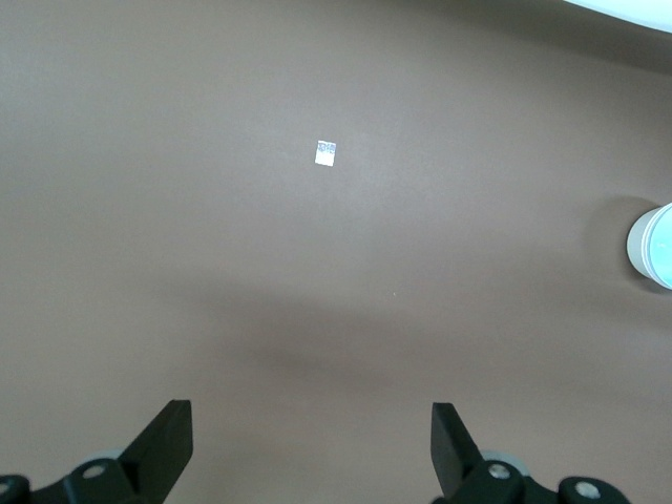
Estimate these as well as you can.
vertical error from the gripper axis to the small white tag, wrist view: 6.4 inches up
